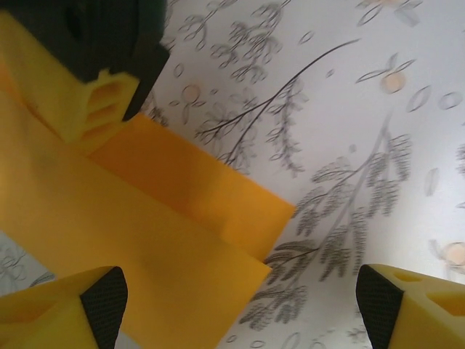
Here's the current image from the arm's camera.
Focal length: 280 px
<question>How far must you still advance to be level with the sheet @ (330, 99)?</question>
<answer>5.6 cm</answer>
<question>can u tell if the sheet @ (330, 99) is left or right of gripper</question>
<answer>right</answer>
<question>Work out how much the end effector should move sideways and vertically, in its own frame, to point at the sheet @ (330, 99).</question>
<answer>4.0 cm right, 4.7 cm up</answer>
